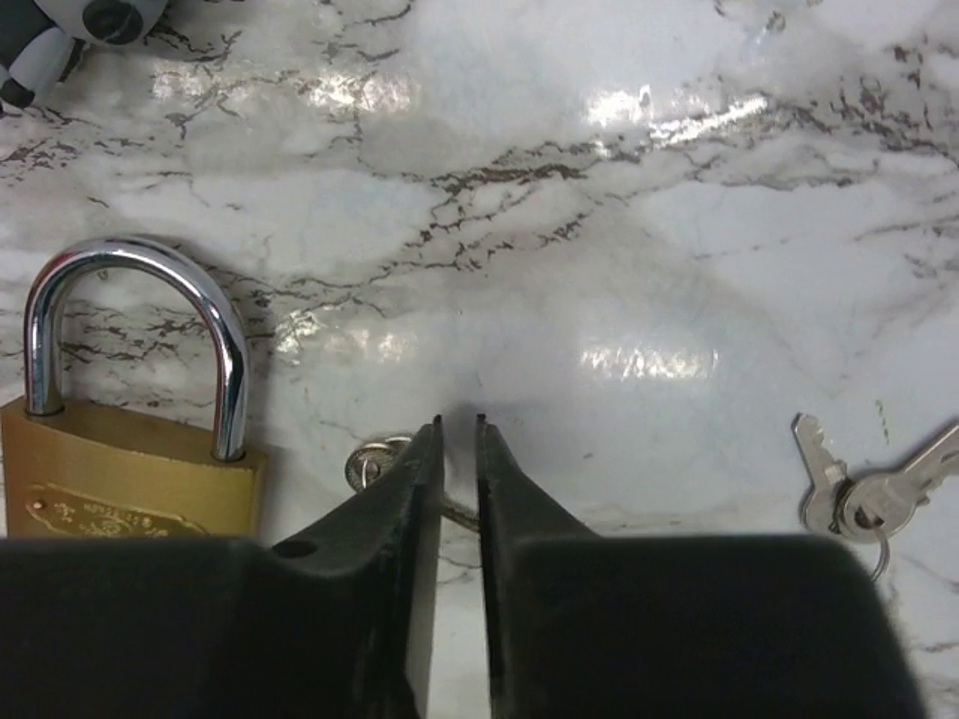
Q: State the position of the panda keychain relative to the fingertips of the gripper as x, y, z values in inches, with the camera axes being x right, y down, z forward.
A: (-3.1, -3.3, -1.5)
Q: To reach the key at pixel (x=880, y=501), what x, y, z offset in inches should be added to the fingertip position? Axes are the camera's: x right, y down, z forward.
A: (4.4, 0.7, 0.2)
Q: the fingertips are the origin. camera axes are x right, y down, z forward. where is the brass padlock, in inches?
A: (-3.6, 0.3, -0.1)
